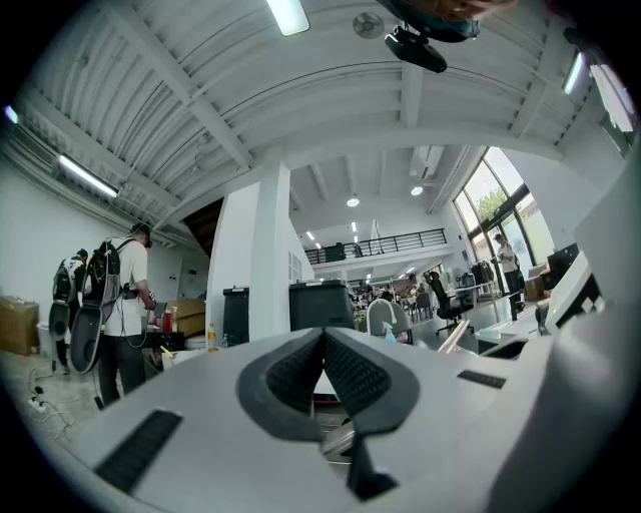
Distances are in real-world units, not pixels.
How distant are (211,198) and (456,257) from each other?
8332mm

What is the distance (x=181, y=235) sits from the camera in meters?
2.682

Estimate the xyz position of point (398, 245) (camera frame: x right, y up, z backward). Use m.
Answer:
(3.451, 0.408, -6.370)

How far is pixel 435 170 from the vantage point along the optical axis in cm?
503.9

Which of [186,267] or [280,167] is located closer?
[280,167]

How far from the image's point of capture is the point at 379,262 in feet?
20.540

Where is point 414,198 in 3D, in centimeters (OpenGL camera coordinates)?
(441.4, 268.0, -630.3)

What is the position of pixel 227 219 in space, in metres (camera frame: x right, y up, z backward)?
(-1.230, 0.463, -1.778)

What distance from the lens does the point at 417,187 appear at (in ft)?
18.144

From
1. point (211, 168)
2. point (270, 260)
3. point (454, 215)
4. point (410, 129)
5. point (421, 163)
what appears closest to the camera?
point (270, 260)

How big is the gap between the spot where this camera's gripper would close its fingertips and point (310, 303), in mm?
1140

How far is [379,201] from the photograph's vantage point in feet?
21.909

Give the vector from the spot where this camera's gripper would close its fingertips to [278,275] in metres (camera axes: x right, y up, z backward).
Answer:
(-0.322, -0.095, -0.978)

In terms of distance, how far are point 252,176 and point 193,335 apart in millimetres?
2066

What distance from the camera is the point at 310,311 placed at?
3.853ft

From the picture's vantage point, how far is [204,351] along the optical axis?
844mm

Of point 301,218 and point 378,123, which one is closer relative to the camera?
point 378,123

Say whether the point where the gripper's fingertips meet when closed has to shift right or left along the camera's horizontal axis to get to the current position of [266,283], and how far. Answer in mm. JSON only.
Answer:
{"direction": "left", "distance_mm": 387}

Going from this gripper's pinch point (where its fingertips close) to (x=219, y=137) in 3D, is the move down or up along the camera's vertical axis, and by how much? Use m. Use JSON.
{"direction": "up", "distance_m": 1.243}

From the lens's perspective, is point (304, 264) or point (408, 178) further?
point (408, 178)

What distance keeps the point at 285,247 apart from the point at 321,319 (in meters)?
0.655

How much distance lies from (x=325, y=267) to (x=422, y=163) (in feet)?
18.525

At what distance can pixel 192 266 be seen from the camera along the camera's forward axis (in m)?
3.425

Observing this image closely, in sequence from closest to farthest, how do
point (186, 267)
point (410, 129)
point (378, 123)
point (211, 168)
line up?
1. point (410, 129)
2. point (378, 123)
3. point (211, 168)
4. point (186, 267)

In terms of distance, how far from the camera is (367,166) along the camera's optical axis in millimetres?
5363

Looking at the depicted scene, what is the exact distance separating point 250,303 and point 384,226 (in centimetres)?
694.8

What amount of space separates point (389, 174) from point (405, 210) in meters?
1.834
